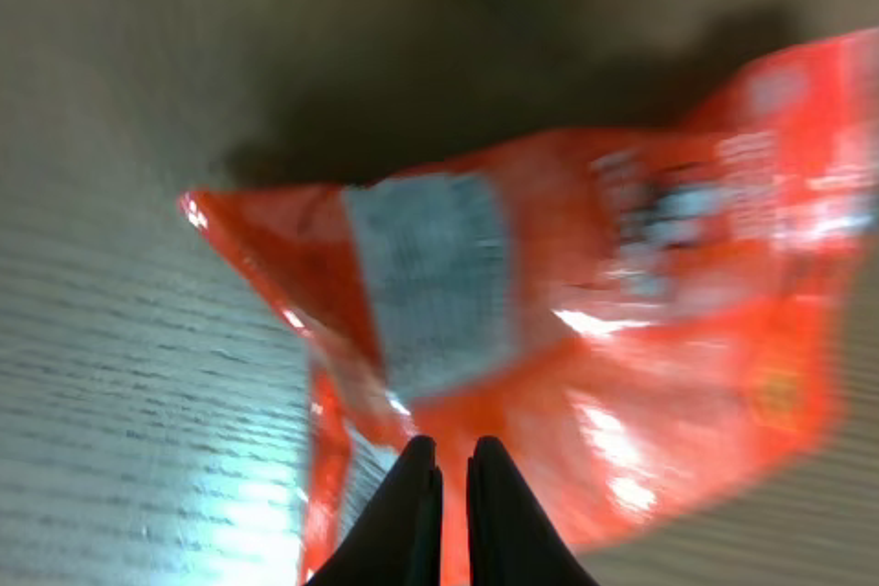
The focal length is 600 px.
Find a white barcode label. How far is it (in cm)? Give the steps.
Location: (426, 219)
Edges: (415, 176), (466, 381)
Apparent size = sqrt((466 - 415)^2 + (381 - 176)^2) = 211 px
Actual size ≈ 4.6 cm
Distance from the camera = focal length * actual size / apparent size = 600 * 4.6 / 211 = 13.1 cm
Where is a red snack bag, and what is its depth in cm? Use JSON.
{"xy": [564, 294], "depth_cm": 13.0}
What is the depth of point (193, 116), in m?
0.139
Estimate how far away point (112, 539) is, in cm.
14.8
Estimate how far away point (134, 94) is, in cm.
13.6
